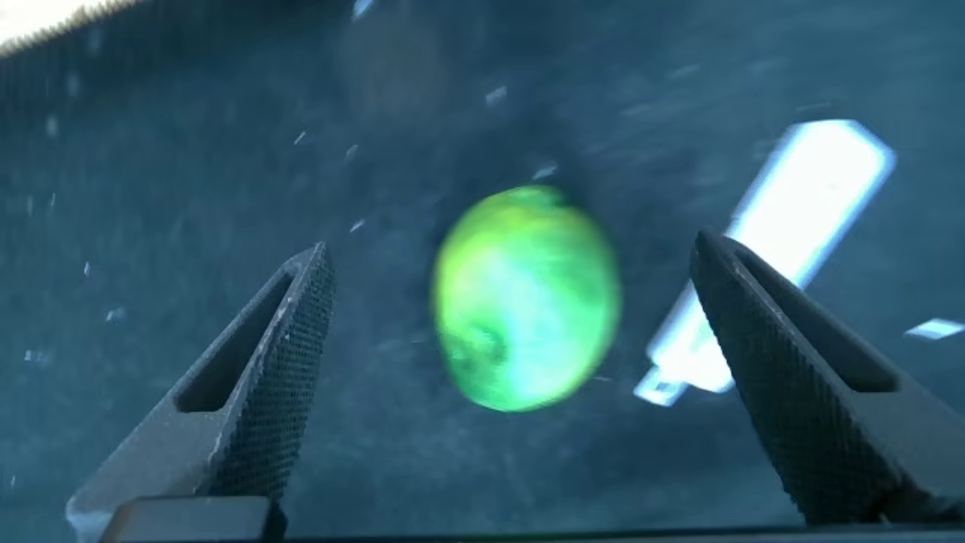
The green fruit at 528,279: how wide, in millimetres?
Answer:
62 millimetres wide.
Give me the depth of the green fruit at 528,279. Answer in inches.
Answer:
It's about 5.8 inches away.
